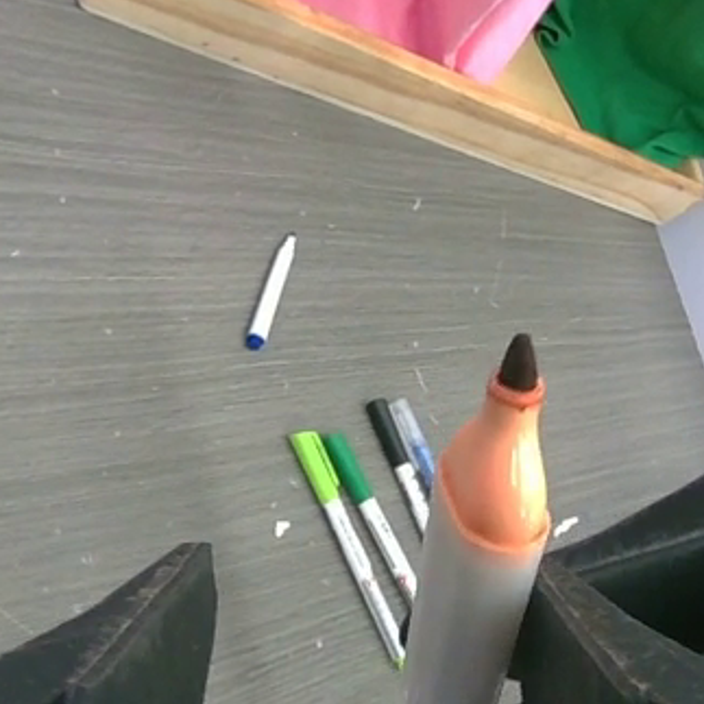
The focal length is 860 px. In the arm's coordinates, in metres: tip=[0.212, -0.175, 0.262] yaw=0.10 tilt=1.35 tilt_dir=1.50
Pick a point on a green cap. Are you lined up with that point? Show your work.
Green cap: pixel (308, 443)
Spot straight below the gripper: (359, 565)
Error right in the picture ≈ 0.144 m, after correcting for the viewing angle (in raw pixels, the point is left of the landing spot)
Error up in the picture ≈ 0.152 m
Picture right, in the arm's axes = (cos(yaw), sin(yaw)) = (cos(0.10), sin(0.10)) = (0.995, 0.100)
Picture up, in the arm's axes = (-sin(yaw), cos(yaw)) = (-0.100, 0.995)
Move = error right × picture right + error up × picture up = 0.144 × (0.995, 0.100) + 0.152 × (-0.100, 0.995) = (0.128, 0.166) m
Goal = tip + move = (0.212, -0.175) + (0.128, 0.166) = (0.340, -0.009) m
Distance to move = √(0.128² + 0.166²) = 0.210 m
Lined up (within 0.02 m)? 0.210 ≥ 0.02, so no
